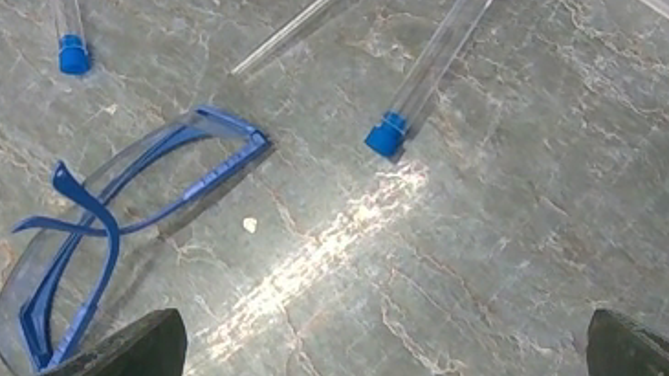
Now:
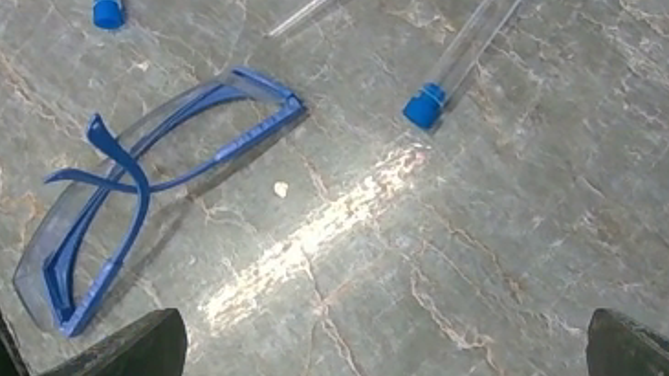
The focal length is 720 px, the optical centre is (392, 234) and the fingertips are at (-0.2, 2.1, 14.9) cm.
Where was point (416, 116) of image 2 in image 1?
[379, 145]
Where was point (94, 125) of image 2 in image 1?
[58, 173]
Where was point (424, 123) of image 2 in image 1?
[387, 152]
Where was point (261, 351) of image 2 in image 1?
out of view
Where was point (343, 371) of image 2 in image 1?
out of view
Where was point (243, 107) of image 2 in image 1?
[209, 145]
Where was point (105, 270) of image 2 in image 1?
[80, 314]
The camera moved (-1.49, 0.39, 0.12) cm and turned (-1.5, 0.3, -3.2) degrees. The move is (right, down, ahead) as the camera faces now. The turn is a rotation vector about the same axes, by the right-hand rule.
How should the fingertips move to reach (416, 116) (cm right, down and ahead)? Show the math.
In image 1: (379, 145)
Lens distortion: small
Without the rotation = (379, 145) rotated by (1.5, -0.3, 3.2) degrees = (381, 125)
Disparity in x = 381 - 416 = -35 px
Pixels from centre = 381 - 392 = -11 px
Depth = (focal length * move right - pixels from centre * move ahead) / disparity = (720 * (-1.49) - (-11) * 0.12) / (-35) = (-1072.8 - (-1.32)) / (-35) = -1071.48 / (-35) = 30.6 cm
Right of the camera = (x - centre x) * depth / focal length = (416 - 392) * 30.6 / 720 = 1.0 cm
Down from the camera = (y - centre y) * depth / focal length = (116 - 234) * 30.6 / 720 = -5.0 cm
From the fingertips = (right, down, depth) - fingertips = (1.0, -5.0, 30.6) - (-0.2, 2.1, 14.9) = (1.2, -7.1, 15.7) cm
Would closing now pinch that exact spot? no
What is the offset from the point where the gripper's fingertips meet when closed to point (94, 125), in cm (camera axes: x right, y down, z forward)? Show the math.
In image 1: (58, 173)
Lens distortion: small
Without the rotation = (58, 173) rotated by (1.5, -0.3, 3.2) degrees = (57, 135)
Disparity in x = 57 - 94 = -37 px
Pixels from centre = 57 - 392 = -335 px
Depth = (focal length * move right - pixels from centre * move ahead) / disparity = (720 * (-1.49) - (-335) * 0.12) / (-37) = (-1072.8 - (-40.2)) / (-37) = -1032.6 / (-37) = 27.9 cm
Right of the camera = (x - centre x) * depth / focal length = (94 - 392) * 27.9 / 720 = -11.5 cm
Down from the camera = (y - centre y) * depth / focal length = (125 - 234) * 27.9 / 720 = -4.2 cm
From the fingertips = (right, down, depth) - fingertips = (-11.5, -4.2, 27.9) - (-0.2, 2.1, 14.9) = (-11.3, -6.3, 13.0) cm
Would closing now pinch that exact spot? no
